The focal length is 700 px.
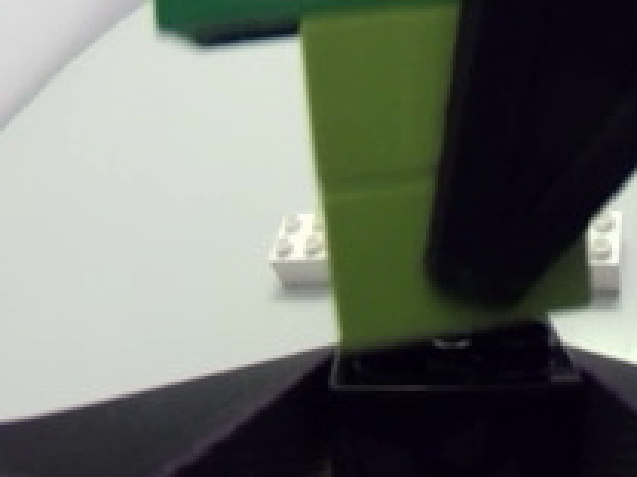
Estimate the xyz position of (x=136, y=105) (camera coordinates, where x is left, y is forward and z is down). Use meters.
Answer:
(0.151, 0.548, -0.105)

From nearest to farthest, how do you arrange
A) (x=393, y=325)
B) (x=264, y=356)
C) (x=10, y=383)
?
1. (x=393, y=325)
2. (x=264, y=356)
3. (x=10, y=383)

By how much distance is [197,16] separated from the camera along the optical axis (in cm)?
7.2

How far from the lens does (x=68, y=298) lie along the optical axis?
1.326ft

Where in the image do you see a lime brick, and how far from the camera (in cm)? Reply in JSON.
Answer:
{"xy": [378, 197], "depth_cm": 7.7}

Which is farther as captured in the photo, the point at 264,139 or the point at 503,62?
the point at 264,139

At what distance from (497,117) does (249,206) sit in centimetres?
34.3

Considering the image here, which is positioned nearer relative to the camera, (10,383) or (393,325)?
(393,325)

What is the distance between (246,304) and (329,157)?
11.06 inches

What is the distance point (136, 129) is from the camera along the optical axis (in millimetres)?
518

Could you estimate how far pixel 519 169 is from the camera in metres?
0.07

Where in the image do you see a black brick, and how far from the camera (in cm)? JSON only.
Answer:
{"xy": [451, 435], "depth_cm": 8.9}

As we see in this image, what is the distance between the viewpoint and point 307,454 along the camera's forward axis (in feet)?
0.29

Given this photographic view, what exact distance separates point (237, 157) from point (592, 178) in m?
0.39

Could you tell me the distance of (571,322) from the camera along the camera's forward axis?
27.7 cm

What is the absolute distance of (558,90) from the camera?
68mm

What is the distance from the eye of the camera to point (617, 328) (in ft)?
0.87

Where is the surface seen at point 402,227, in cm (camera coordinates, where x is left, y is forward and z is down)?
(-0.9, 7.7, -0.1)

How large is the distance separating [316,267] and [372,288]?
0.26 m
